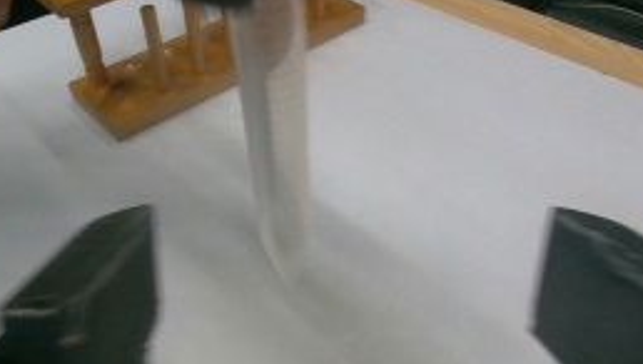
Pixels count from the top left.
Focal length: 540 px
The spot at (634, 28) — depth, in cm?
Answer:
About 174.9 cm.
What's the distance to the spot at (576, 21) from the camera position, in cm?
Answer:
About 177.6 cm.
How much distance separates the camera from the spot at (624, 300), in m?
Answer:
About 0.075 m.
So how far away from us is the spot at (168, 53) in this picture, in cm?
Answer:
About 40.9 cm.
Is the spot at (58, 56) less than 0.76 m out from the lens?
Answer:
Yes.
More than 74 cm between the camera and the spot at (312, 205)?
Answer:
No.
